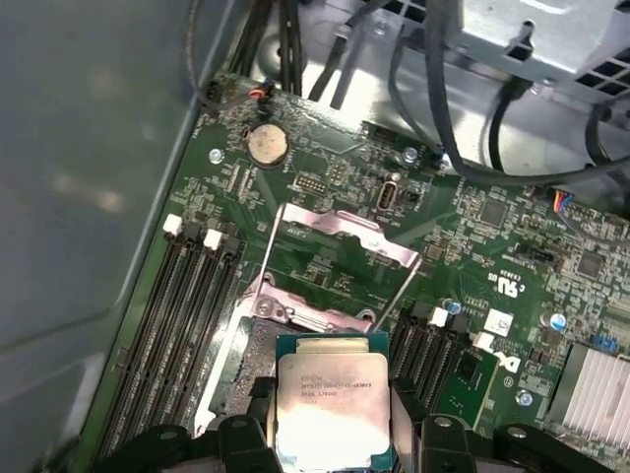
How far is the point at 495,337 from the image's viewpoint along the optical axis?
8.04 inches

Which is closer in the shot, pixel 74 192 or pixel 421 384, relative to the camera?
pixel 74 192

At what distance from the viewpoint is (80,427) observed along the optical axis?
0.202 meters

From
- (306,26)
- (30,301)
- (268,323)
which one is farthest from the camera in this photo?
(306,26)

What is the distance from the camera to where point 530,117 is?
218mm

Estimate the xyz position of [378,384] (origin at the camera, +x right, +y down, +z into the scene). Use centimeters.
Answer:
(2.6, 5.6, 15.1)

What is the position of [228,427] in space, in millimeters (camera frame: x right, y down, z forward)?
(-23, 50, 104)

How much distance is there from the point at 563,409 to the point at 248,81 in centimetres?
23.3

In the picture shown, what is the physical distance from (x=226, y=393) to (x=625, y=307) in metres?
0.214

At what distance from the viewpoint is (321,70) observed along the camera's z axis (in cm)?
22.0

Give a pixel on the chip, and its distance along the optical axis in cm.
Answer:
(331, 403), 15.0 cm

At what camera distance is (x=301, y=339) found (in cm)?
15.8

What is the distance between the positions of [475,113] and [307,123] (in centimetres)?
9.6

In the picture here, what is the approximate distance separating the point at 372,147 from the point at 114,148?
122 millimetres

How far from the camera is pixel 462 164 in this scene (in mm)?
183

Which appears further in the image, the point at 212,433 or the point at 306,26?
the point at 306,26

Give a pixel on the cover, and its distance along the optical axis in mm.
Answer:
(346, 230), 203 mm

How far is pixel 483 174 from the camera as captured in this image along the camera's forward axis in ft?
0.638

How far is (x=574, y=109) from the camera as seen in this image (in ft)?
0.720

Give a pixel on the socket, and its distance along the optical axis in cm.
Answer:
(248, 357), 19.8 cm
